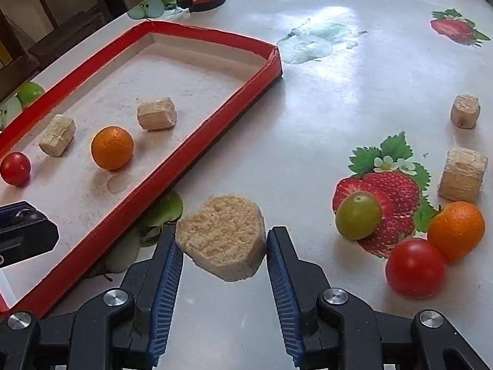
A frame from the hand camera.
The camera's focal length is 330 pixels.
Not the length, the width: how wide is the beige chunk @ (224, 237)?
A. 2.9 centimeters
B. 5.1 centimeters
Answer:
A. 2.9 centimeters
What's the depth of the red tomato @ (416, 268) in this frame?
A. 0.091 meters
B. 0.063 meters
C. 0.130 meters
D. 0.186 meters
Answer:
C. 0.130 meters
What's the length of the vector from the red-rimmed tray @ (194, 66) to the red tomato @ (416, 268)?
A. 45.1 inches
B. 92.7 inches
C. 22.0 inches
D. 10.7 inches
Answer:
D. 10.7 inches
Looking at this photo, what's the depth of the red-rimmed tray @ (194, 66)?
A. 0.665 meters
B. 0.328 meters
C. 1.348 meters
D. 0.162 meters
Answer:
B. 0.328 meters
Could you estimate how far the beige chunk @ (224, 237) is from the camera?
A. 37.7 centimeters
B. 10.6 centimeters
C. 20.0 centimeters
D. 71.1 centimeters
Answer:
B. 10.6 centimeters
